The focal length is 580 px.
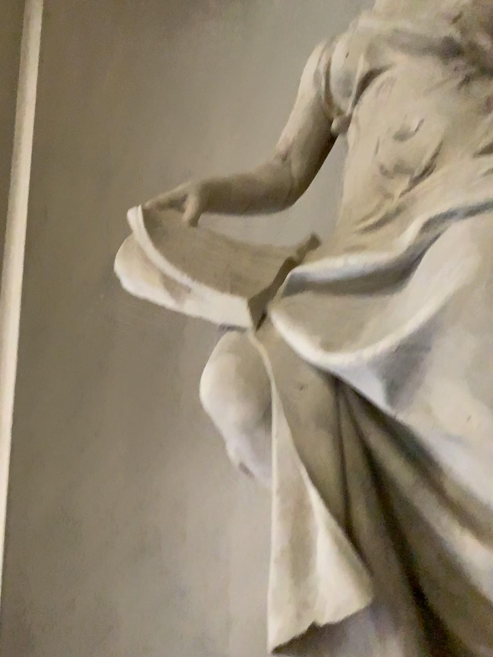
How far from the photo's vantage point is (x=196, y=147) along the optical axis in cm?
298

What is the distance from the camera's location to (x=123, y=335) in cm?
264

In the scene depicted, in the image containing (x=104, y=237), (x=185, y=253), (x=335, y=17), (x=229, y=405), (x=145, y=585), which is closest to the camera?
(x=229, y=405)

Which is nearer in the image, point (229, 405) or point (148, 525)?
point (229, 405)

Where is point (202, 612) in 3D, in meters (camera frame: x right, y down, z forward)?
(-0.18, 1.17, 2.38)

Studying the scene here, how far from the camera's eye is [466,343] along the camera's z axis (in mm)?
963

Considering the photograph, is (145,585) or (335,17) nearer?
(145,585)

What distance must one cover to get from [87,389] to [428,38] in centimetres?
185

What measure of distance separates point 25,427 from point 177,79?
1961 millimetres

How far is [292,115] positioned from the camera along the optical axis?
226 centimetres

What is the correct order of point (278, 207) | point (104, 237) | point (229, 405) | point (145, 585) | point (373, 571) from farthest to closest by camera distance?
point (104, 237), point (145, 585), point (278, 207), point (229, 405), point (373, 571)

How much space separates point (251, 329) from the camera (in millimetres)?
1387

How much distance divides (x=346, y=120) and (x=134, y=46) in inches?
62.8

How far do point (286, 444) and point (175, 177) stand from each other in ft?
6.61

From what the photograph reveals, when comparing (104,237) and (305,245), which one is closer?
(305,245)

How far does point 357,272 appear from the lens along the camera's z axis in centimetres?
124

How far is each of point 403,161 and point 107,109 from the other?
1815 millimetres

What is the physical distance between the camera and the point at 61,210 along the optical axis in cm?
265

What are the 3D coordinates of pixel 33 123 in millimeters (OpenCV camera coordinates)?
(-981, -947, 2684)

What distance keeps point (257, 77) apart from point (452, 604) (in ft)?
8.78

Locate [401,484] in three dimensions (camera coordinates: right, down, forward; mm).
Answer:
(312, 316, 1175)

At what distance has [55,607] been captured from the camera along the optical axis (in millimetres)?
2222

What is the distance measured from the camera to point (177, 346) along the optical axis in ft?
8.85
